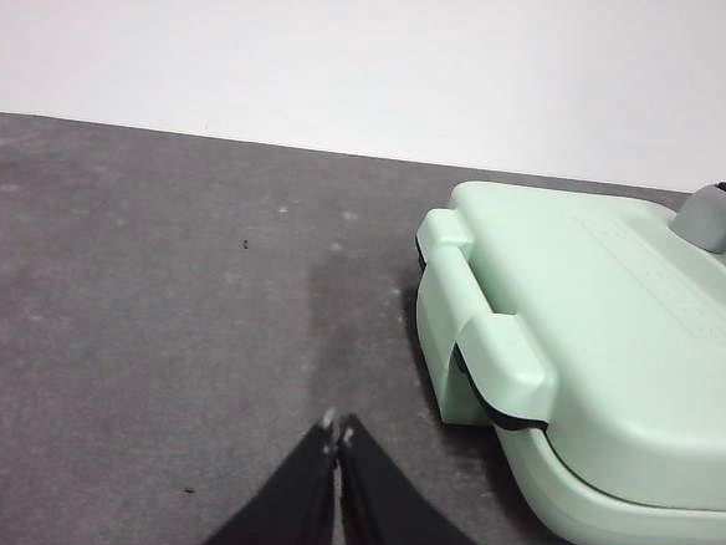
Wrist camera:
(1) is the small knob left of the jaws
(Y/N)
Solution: N
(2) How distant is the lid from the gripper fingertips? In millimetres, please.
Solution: 157 mm
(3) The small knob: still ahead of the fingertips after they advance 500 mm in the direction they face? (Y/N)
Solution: N
